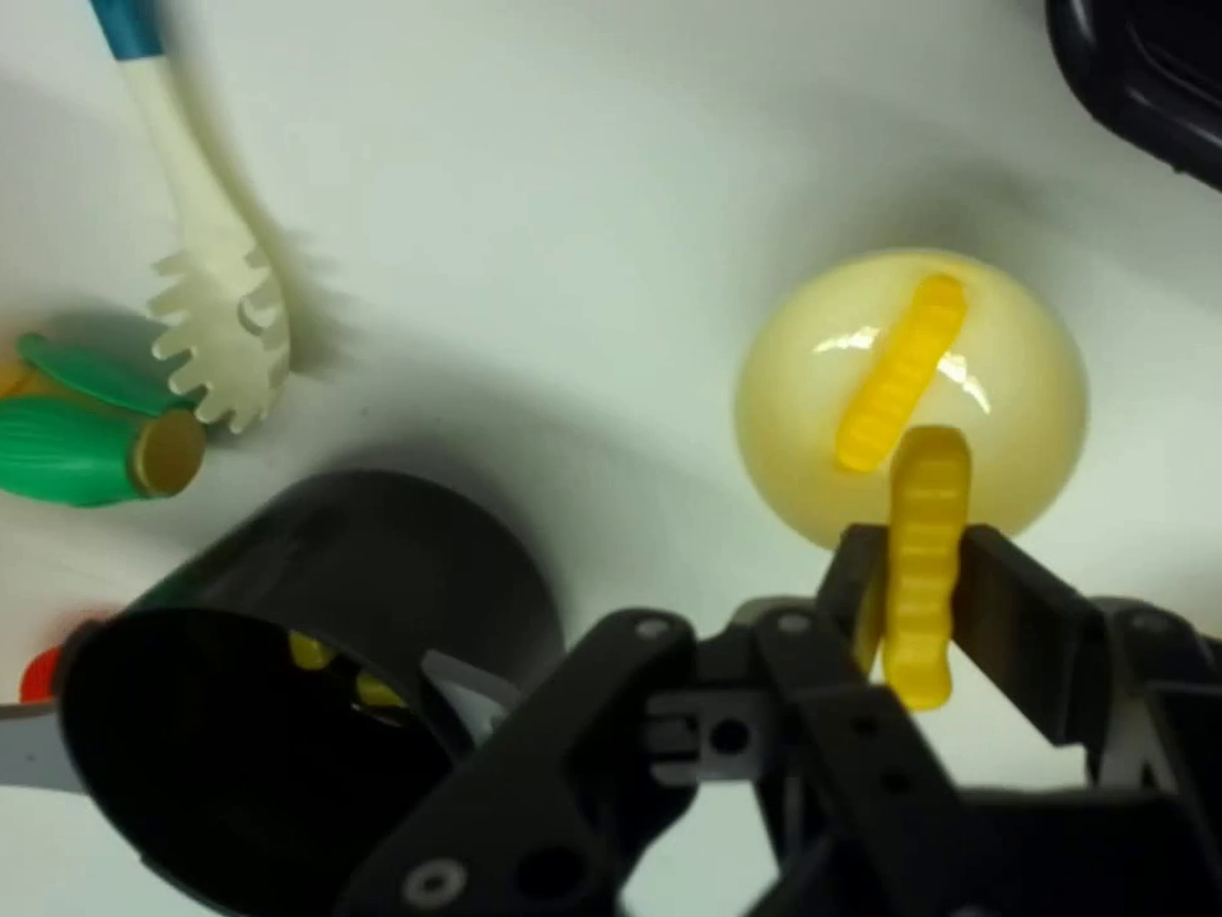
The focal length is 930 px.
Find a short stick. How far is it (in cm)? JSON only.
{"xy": [926, 559], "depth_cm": 15.7}
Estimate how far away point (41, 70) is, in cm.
24.5
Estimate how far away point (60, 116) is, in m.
0.250
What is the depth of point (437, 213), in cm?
24.8
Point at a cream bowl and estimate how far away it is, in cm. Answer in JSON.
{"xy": [801, 395], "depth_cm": 24.3}
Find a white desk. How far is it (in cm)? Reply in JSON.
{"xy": [497, 192], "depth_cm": 24.3}
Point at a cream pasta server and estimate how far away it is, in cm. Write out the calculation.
Location: (220, 317)
Edges: (174, 72), (237, 433)
Apparent span = √((237 − 174)² + (433 − 72)²) = 366 px
True span ≈ 9.7 cm
Distance = focal length × true span ÷ apparent span = 930 × 9.7 ÷ 366 = 24.6 cm
